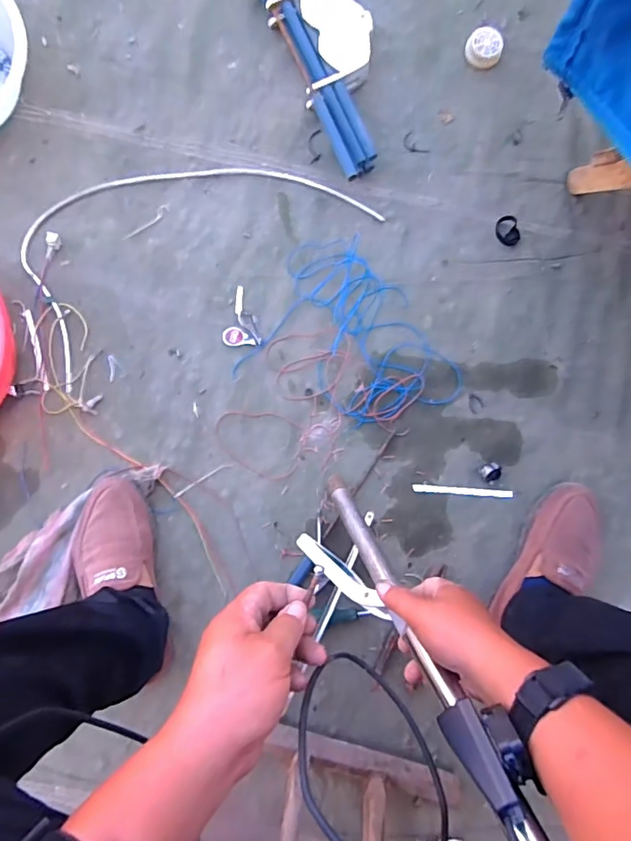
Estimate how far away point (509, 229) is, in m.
0.73
